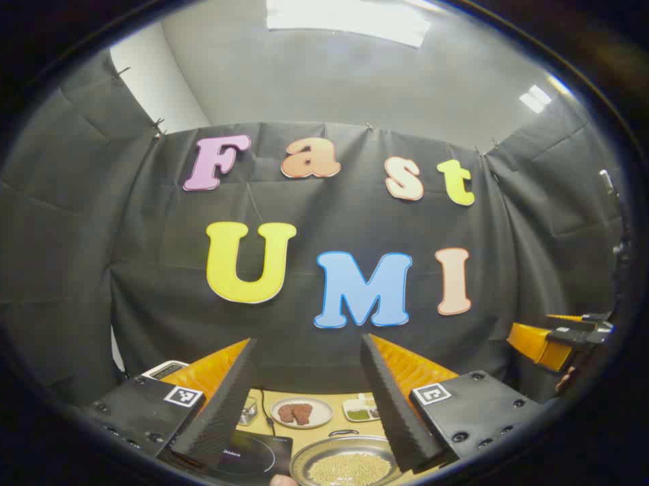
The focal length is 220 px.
Which is the more distant of the spot at pixel <431, 249> and the spot at pixel <380, 140>?
(1) the spot at pixel <431, 249>
(2) the spot at pixel <380, 140>
Answer:
2
Give the depth of the spot at pixel <482, 253> relative to the camera.
(1) 33.8 inches
(2) 71.2 inches
Answer:
1
Determine whether the spot at pixel <264, 291> is positioned at a distance of less than 10 inches from the camera.
(1) Yes
(2) No
Answer:
2
What is the direct line distance between the spot at pixel <264, 291> and the spot at pixel <482, 253>?
(1) 20.6 inches
(2) 40.1 inches
Answer:
2
